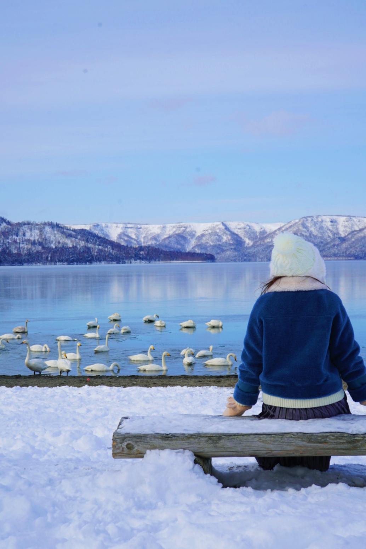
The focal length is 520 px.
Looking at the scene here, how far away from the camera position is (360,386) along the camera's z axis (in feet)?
12.5

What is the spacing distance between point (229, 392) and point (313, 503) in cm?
758

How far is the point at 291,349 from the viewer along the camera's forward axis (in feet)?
12.0

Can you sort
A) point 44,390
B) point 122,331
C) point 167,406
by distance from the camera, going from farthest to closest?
point 122,331 → point 44,390 → point 167,406

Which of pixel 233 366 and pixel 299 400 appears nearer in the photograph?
pixel 299 400

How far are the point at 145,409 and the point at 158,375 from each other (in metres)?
8.84

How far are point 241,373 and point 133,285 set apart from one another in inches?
2854

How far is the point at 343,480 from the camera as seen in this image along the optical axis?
3.89 m

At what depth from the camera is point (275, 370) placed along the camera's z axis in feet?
12.1

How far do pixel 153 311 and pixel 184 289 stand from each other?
23855mm

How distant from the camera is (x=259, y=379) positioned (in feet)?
12.6

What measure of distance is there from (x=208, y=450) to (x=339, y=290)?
5462 centimetres

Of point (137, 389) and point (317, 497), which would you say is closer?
point (317, 497)

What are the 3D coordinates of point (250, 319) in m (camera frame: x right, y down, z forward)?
(0.49, 0.32, 3.75)

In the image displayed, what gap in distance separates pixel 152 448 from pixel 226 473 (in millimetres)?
718

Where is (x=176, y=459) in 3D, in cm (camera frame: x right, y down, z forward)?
(-5, 130, 367)

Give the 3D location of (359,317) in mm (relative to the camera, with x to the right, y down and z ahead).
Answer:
(11569, 2802, 34125)

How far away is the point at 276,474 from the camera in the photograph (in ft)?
13.1

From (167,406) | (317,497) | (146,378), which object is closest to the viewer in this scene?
(317,497)

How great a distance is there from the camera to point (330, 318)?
359 centimetres

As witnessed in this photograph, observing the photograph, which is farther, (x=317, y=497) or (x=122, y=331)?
(x=122, y=331)

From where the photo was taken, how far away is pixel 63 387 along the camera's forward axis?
1119cm

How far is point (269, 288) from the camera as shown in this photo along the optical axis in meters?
3.76
